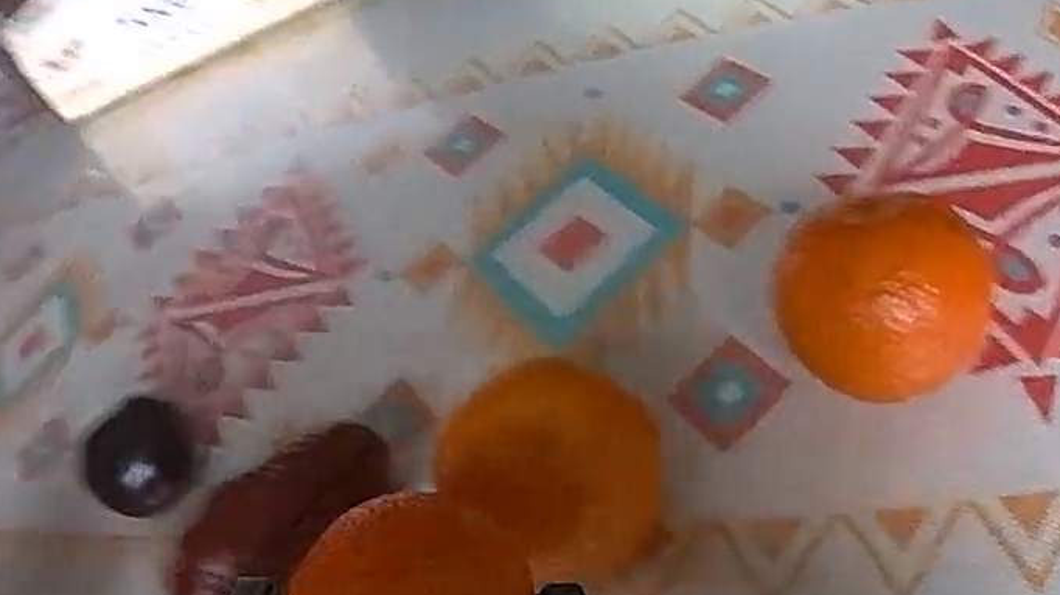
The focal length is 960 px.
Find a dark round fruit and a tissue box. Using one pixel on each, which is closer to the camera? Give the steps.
Dark round fruit: pixel (140, 455), depth ≈ 20.0 cm
Tissue box: pixel (140, 20), depth ≈ 35.1 cm
Depths: 20.0 < 35.1
Answer: dark round fruit
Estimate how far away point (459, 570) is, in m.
0.107
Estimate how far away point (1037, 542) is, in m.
0.117
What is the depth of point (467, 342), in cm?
20.1
